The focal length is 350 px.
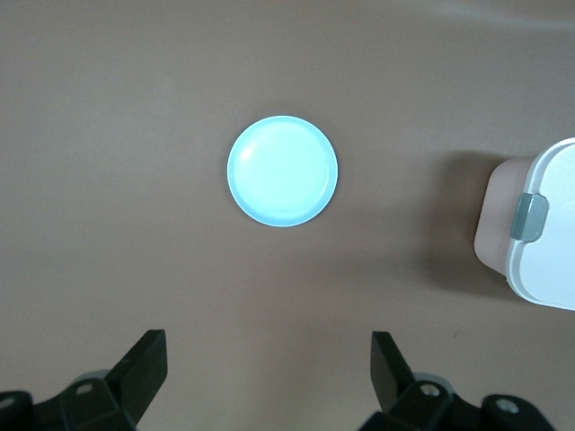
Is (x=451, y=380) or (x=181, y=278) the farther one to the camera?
(x=451, y=380)

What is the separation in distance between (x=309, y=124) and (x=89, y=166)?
38.2cm

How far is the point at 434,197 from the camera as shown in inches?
24.43

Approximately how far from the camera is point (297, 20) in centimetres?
57.1

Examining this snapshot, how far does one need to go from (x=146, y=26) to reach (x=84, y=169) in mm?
259

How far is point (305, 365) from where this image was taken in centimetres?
65.7

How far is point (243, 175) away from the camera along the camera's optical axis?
0.598 m

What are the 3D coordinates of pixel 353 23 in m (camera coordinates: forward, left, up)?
(0.575, -0.105, 0.325)

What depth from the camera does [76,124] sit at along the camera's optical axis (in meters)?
0.582

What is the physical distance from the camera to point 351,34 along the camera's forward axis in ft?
1.893

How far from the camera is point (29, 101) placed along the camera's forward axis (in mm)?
574

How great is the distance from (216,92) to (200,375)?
516 mm

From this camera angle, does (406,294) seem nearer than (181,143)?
No

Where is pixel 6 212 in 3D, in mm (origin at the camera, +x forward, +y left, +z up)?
(598, 492, 12)

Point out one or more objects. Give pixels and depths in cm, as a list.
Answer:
- white lidded box (543,233): 47.4 cm
- light blue plate (282,171): 60.0 cm

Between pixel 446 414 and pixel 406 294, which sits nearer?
pixel 446 414

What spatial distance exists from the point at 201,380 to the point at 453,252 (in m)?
0.526

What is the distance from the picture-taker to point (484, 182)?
620mm
